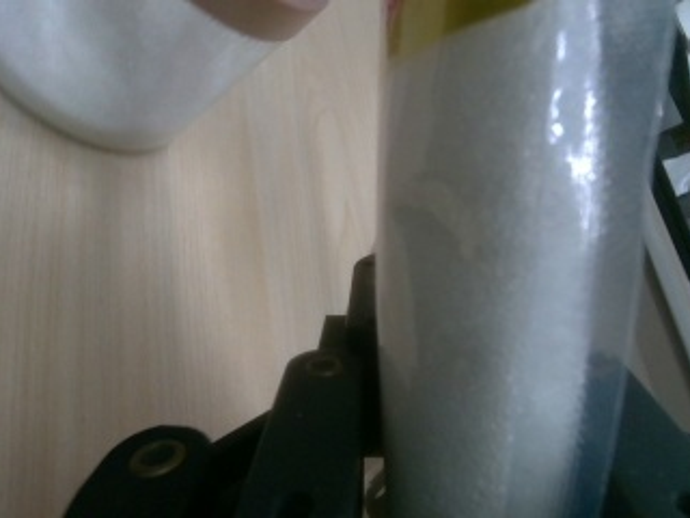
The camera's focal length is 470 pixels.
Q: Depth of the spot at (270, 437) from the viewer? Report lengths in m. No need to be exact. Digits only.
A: 0.06
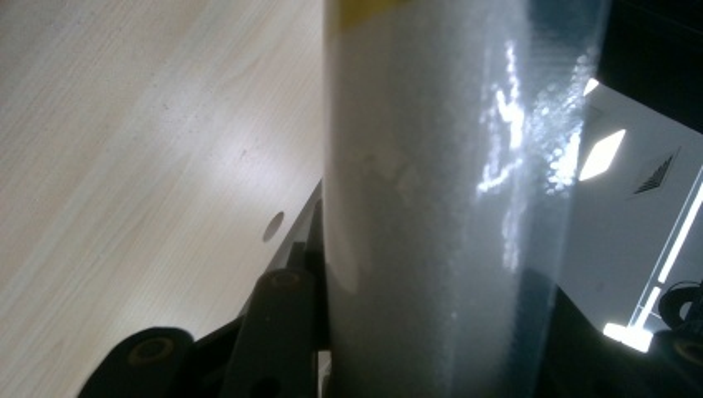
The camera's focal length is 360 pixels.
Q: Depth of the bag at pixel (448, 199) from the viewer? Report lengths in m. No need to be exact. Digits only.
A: 0.06
